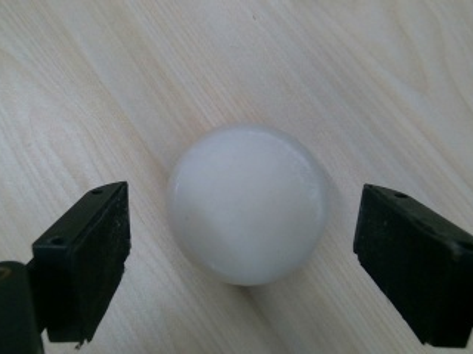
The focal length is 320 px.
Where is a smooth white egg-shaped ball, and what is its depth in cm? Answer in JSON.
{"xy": [247, 189], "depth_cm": 12.3}
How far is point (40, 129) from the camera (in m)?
0.16
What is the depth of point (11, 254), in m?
0.16
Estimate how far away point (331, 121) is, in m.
0.16
